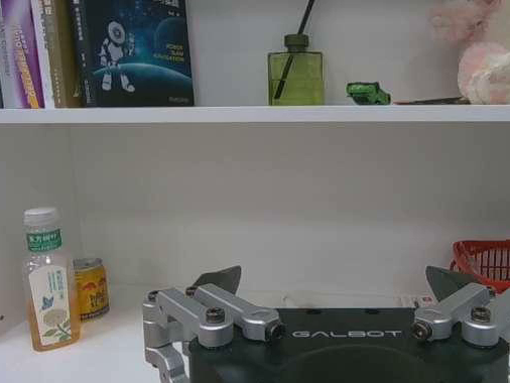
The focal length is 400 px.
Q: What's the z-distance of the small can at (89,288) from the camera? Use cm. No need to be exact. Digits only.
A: 64
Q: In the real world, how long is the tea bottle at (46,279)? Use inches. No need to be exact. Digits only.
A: 8
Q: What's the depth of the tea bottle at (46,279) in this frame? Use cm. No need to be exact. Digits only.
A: 55
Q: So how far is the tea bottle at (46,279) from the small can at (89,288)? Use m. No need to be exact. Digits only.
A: 0.10
